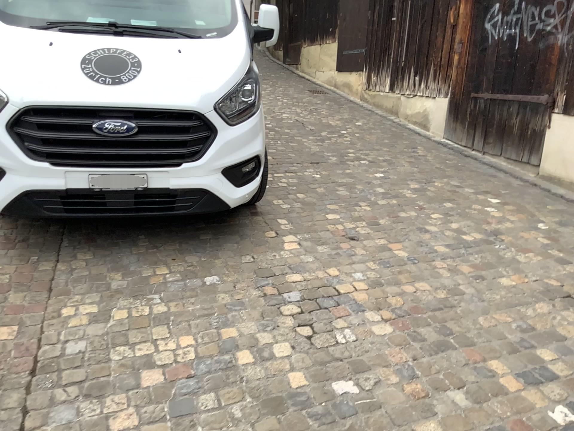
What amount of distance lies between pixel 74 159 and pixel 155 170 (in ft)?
1.44

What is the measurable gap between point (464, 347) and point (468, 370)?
0.53ft

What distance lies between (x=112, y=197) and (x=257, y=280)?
3.80ft

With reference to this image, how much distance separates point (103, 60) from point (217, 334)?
5.43 ft

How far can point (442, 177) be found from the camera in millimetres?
4879

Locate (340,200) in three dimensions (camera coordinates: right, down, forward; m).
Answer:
(0.49, -0.13, 4.02)

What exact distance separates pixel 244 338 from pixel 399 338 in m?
0.73

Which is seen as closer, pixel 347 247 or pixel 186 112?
pixel 186 112

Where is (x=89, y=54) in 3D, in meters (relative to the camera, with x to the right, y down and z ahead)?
(-1.09, -0.92, 2.70)

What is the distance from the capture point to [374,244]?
3232 mm

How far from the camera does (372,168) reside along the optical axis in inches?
195

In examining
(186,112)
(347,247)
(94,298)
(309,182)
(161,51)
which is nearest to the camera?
(94,298)

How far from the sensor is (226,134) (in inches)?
111

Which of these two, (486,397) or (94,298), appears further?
(94,298)

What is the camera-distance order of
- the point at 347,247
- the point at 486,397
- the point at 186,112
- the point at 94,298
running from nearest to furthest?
the point at 486,397 < the point at 94,298 < the point at 186,112 < the point at 347,247

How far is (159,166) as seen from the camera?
2746 millimetres

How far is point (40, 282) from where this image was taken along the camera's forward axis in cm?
259

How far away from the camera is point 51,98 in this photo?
8.21ft

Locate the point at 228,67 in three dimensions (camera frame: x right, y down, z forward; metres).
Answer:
(-0.33, -0.91, 2.92)

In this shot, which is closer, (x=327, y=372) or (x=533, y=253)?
(x=327, y=372)

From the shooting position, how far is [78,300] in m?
2.44

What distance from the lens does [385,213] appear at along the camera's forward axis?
12.4 feet

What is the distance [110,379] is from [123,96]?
57.8 inches
